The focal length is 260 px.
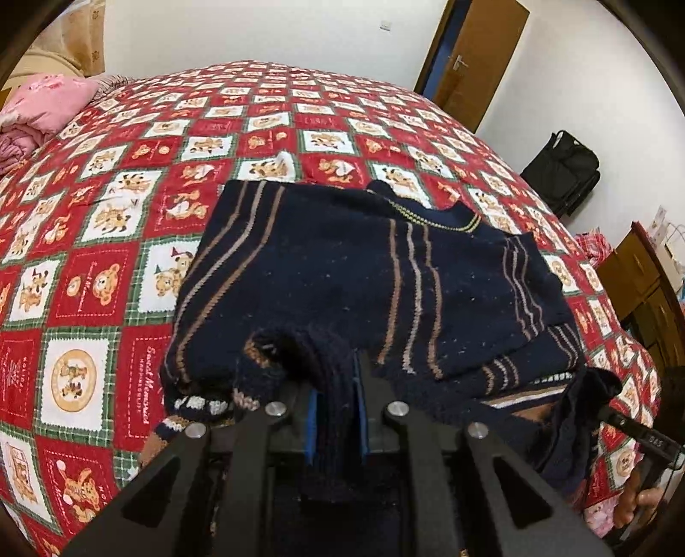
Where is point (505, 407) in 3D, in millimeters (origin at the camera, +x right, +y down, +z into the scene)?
(144, 97, 172)

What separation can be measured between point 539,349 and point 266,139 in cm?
46.0

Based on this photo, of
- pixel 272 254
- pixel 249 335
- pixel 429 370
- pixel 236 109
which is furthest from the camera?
pixel 236 109

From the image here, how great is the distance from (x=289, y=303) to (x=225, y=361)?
53 mm

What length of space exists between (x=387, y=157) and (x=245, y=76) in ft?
2.41

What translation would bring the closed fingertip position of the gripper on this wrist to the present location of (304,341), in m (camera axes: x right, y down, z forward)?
(-0.012, -0.016, -0.031)

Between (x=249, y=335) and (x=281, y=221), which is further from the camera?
(x=281, y=221)

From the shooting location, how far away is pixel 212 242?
187 mm

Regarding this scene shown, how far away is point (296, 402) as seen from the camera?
0.08 meters

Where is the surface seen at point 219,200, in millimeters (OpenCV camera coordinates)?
(-111, -89, 225)

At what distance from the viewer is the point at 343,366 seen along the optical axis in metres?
0.10

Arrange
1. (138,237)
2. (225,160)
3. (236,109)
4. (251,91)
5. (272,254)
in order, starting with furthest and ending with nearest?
1. (251,91)
2. (236,109)
3. (225,160)
4. (138,237)
5. (272,254)

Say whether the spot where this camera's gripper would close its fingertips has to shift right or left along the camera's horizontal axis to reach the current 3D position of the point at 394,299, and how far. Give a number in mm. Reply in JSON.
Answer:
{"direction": "right", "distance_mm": 42}

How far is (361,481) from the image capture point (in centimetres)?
7.7

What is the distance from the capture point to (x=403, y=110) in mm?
633

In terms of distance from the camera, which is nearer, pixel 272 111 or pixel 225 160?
pixel 225 160

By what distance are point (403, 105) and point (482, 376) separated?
0.84 metres

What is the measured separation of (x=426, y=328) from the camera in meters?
0.18

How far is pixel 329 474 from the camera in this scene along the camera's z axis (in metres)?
0.08

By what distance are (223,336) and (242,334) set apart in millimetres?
11

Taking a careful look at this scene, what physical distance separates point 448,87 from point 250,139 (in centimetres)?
219.4

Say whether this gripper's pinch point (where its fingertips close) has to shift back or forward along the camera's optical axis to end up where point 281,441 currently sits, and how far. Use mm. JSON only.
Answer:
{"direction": "back", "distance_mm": 66}

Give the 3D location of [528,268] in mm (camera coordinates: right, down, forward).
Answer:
(239, -31, 258)

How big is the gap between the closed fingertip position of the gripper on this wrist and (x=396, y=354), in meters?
0.05

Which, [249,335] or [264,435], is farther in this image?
[249,335]

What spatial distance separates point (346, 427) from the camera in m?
0.09

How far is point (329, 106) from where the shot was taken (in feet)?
1.62
